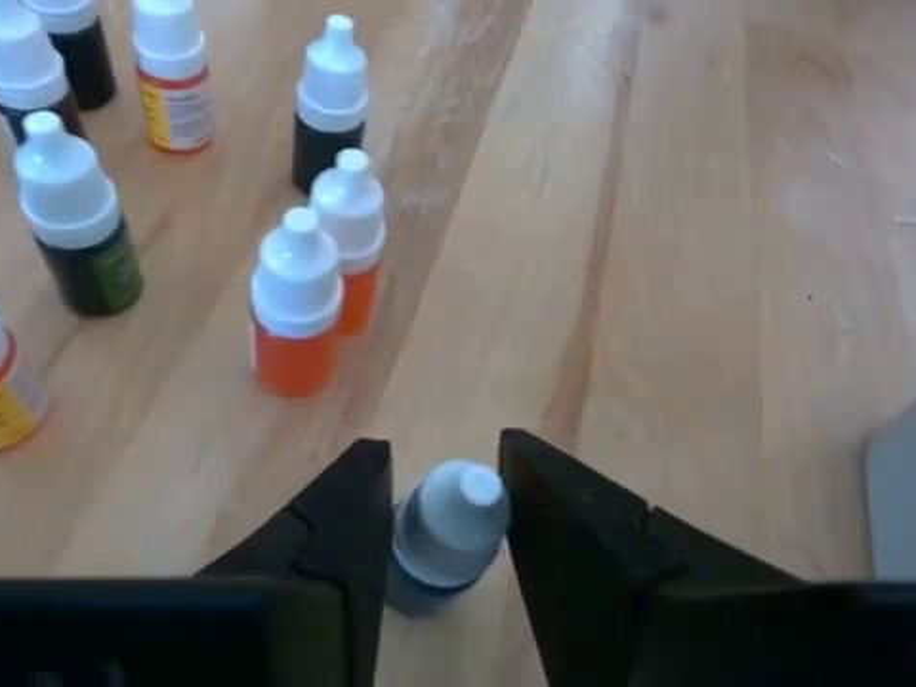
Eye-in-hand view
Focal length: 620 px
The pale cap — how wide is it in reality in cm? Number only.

1.7

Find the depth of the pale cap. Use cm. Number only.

9.3

